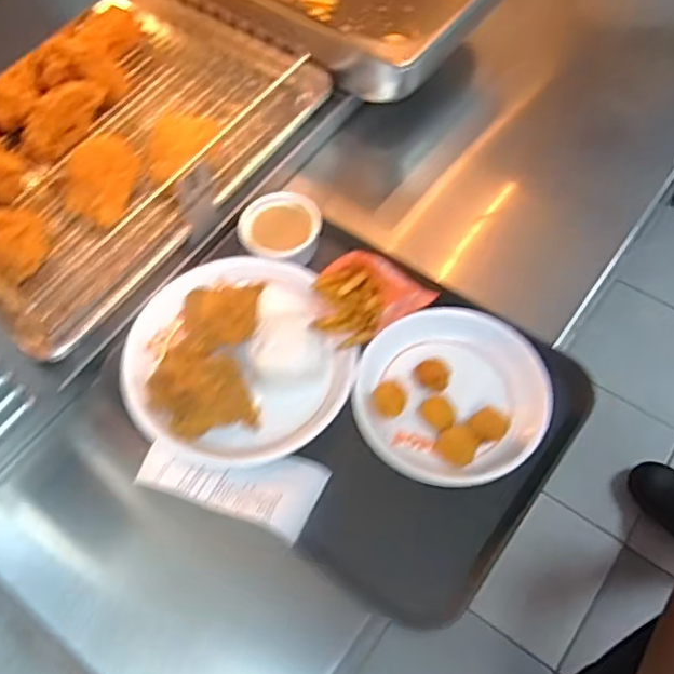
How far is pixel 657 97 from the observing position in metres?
1.18

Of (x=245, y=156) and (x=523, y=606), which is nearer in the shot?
(x=245, y=156)

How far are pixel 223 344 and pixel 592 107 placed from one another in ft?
2.88

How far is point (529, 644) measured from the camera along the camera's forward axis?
1.27 meters

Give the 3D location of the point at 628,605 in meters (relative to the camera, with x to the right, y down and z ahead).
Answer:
(0.561, 0.520, 1.312)

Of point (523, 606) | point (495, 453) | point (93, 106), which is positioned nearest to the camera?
point (495, 453)

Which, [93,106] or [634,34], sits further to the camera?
[634,34]

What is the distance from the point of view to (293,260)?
69.3cm

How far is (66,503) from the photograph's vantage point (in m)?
0.78

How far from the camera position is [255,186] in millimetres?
736

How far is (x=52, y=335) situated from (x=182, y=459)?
176mm

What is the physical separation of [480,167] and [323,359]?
780mm

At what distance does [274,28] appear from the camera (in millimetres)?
756

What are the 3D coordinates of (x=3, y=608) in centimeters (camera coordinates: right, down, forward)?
(-28.5, 23.2, 55.4)

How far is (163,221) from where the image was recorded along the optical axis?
690 mm

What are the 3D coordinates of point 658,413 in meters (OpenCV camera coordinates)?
(0.705, 0.169, 1.510)

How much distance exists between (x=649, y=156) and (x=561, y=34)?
294 mm

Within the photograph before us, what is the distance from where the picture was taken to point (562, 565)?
1.35m

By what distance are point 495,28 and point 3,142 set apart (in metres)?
0.76

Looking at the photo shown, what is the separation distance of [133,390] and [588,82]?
3.098 ft

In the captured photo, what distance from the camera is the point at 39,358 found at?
0.61 m

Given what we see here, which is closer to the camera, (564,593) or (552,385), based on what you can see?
(552,385)

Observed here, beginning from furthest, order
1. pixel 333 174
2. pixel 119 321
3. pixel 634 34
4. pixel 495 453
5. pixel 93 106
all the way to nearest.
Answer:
pixel 634 34 → pixel 333 174 → pixel 93 106 → pixel 119 321 → pixel 495 453
